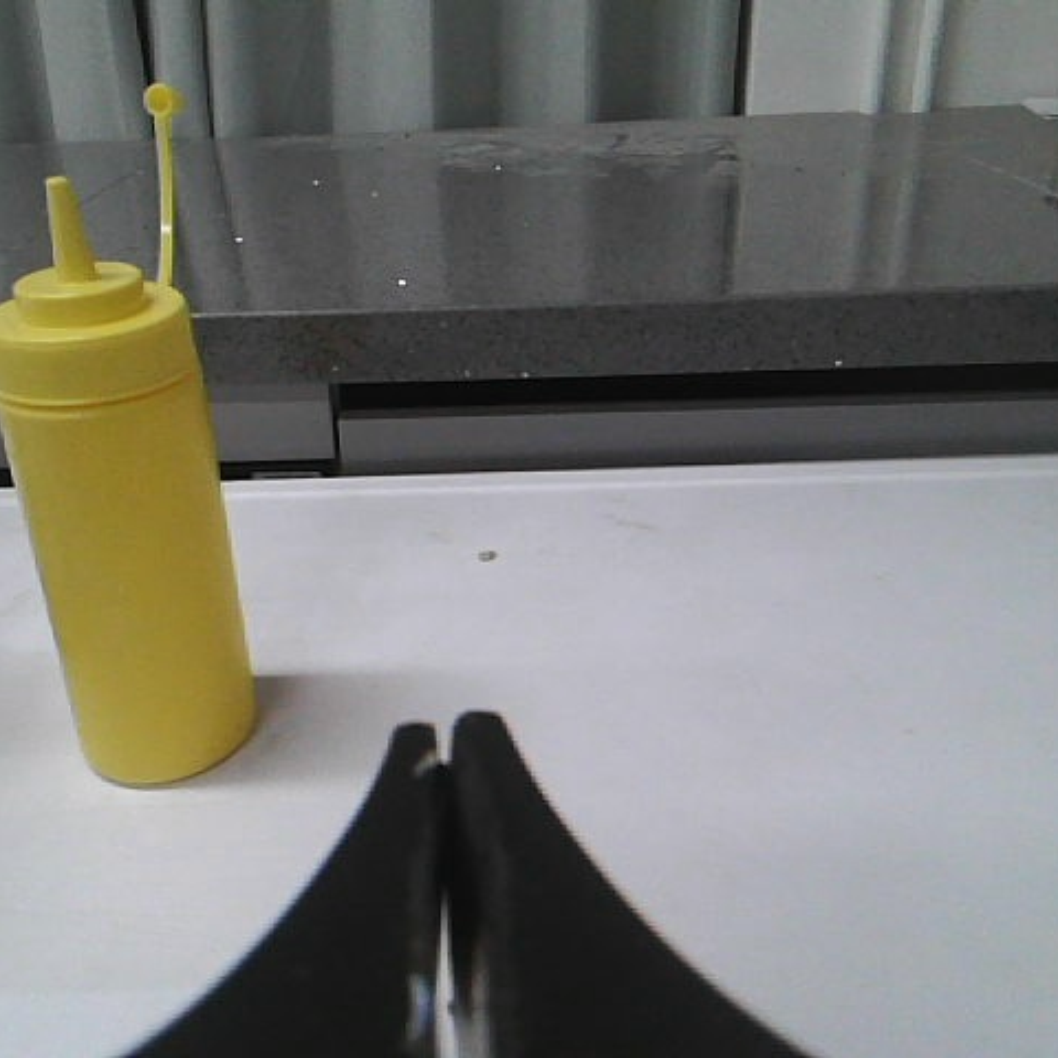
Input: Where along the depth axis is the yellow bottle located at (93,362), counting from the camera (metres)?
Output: About 0.301 m.
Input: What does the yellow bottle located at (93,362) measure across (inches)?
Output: About 2.3 in.
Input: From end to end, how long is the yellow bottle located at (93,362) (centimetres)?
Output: About 19.5 cm.
